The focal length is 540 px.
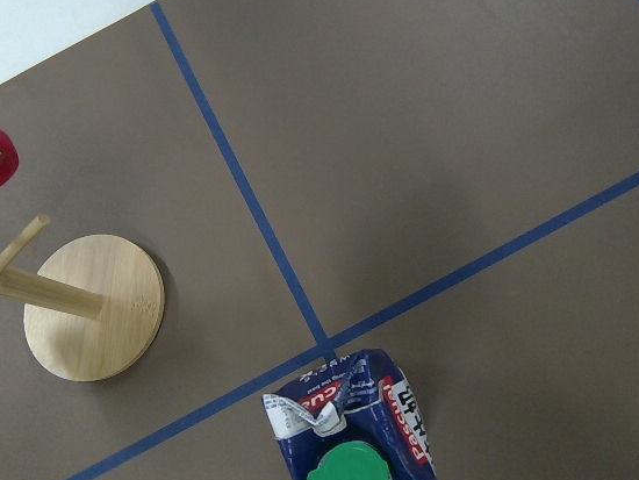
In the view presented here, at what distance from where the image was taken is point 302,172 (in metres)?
0.489

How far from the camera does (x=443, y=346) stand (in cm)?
43.3

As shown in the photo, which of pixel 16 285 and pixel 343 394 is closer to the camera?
pixel 343 394

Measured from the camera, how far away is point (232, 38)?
0.537 meters

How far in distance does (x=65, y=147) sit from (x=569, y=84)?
478 mm

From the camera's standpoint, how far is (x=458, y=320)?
17.20 inches

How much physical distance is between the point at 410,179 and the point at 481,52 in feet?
0.457

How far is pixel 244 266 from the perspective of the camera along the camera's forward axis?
474 mm

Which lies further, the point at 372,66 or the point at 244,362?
the point at 372,66

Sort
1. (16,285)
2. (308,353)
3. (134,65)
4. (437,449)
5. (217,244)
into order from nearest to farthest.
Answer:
(16,285) < (437,449) < (308,353) < (217,244) < (134,65)

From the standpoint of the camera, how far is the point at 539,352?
422 mm

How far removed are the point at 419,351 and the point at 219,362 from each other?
0.167 m

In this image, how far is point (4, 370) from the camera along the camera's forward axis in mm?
481

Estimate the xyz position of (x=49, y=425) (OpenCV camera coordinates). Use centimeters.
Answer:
(-23.0, 15.9, 46.2)

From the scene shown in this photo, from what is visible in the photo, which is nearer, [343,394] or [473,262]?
[343,394]

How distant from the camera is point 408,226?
0.463m

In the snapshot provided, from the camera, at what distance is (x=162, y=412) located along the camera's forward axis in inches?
17.76

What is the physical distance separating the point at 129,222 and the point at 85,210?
0.048 meters

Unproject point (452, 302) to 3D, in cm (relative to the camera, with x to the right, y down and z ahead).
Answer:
(10.8, 5.1, 44.1)

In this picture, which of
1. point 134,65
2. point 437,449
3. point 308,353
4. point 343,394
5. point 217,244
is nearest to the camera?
point 343,394

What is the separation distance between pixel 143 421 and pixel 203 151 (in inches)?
9.62

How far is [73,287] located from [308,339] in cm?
19.5

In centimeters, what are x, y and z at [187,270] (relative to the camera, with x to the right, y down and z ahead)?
(-11.7, 2.7, 48.1)
